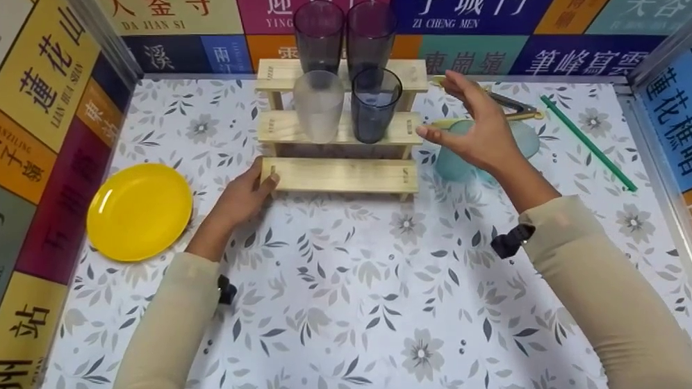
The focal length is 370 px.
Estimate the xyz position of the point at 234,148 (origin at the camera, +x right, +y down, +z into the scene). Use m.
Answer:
(-0.242, -0.099, 0.771)

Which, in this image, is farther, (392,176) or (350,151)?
(350,151)

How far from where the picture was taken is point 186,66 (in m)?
0.868

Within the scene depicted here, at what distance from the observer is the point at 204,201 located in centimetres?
71.9

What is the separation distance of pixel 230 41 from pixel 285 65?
257 mm

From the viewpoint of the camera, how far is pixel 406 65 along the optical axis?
2.135ft

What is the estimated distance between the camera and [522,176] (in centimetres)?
50.2

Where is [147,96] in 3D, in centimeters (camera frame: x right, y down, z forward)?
(-47.2, -23.3, 82.6)

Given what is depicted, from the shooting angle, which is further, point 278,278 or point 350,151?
point 350,151

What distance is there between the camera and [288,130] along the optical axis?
0.658 meters

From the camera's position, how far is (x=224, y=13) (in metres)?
0.734

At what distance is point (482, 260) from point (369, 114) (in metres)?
0.340

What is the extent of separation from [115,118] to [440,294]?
2.684 feet

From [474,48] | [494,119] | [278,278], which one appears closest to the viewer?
[494,119]

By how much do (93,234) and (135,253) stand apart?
0.326 feet

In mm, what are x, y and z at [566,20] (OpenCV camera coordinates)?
(456, -360, 789)

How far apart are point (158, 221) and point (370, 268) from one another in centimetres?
40.4

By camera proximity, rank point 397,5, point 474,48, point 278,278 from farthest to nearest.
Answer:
1. point 474,48
2. point 397,5
3. point 278,278

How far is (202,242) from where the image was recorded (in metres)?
0.543

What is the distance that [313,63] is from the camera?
0.580 meters

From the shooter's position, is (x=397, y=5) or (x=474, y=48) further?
(x=474, y=48)

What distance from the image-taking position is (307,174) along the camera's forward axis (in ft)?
2.265

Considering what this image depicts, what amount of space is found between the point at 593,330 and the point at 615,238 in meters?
0.397
